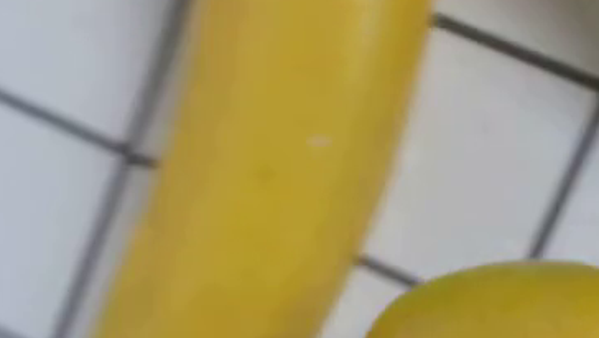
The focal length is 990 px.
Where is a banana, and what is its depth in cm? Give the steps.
Location: (310, 15)
Endpoints: (158, 183), (361, 238)
Apparent span = sqrt((361 - 158)**2 + (238 - 183)**2) = 210 px
Actual span ~ 3.7 cm
Depth = focal length * actual span / apparent span = 990 * 3.7 / 210 = 17.4 cm
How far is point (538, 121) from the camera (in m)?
0.19
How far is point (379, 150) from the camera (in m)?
0.17
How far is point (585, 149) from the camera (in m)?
0.18
